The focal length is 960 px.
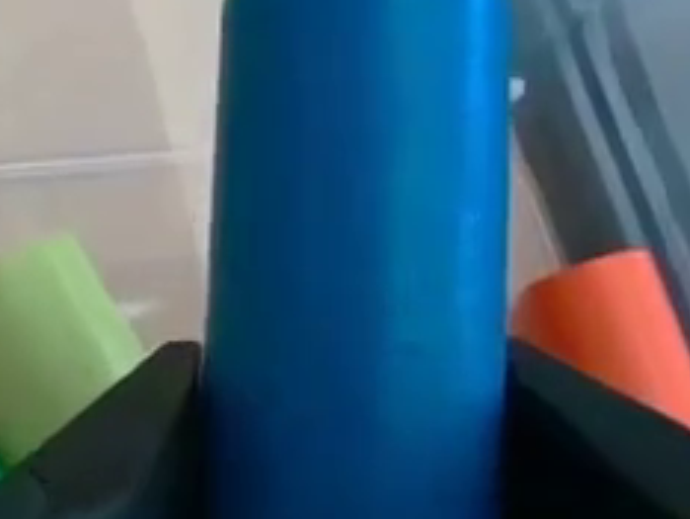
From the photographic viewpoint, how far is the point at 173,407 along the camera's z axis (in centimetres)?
8.6

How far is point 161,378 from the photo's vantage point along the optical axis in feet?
0.301

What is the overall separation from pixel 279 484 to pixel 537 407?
25 mm

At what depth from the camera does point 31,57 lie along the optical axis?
0.190 meters

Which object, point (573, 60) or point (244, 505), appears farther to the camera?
point (573, 60)

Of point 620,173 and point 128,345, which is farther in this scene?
point 620,173

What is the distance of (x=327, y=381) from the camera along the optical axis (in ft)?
0.283

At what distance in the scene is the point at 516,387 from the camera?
0.095 meters

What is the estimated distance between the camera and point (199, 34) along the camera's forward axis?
21.4 cm

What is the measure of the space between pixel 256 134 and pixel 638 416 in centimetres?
4.3

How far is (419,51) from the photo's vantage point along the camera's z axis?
8.9 centimetres

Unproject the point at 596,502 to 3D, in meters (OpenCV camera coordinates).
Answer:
(0.020, 0.019, 0.080)

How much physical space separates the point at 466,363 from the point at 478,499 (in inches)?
0.50

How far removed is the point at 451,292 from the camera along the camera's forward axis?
89mm

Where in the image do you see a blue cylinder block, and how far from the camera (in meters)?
(362,295), 0.087 meters

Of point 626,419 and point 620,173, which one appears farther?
point 620,173

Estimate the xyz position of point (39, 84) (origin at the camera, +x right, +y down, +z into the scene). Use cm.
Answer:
(-6.2, -3.5, 18.9)

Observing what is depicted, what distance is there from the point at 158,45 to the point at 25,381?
94 millimetres
